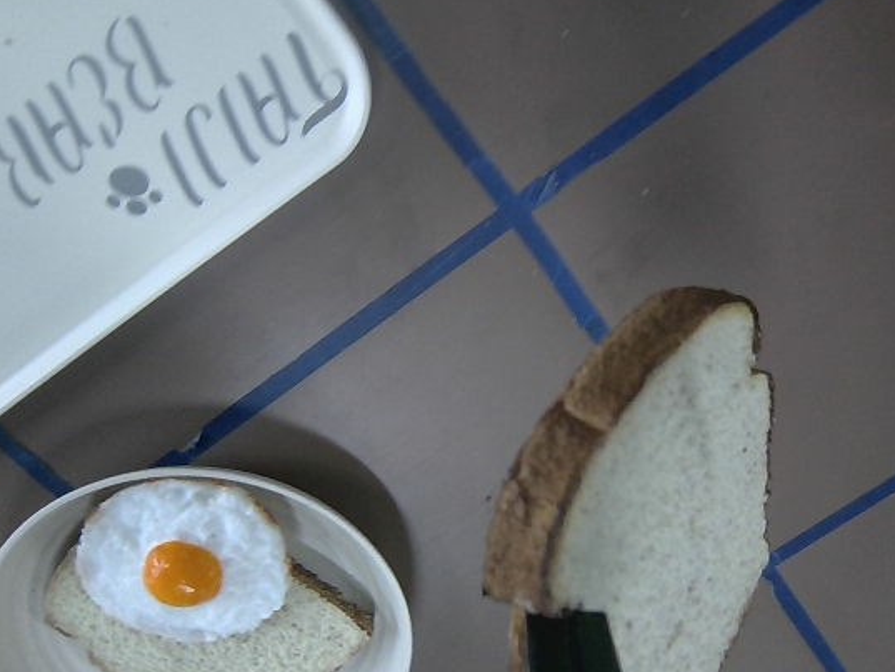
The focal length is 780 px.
Which direction, right or left, would a robot push the fried egg to get it to the bread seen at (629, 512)? Answer: right
Seen from the camera, does the bread have to move closer or farther to get over to the fried egg? Answer: farther
width of the fried egg less than 15 cm? Answer: yes
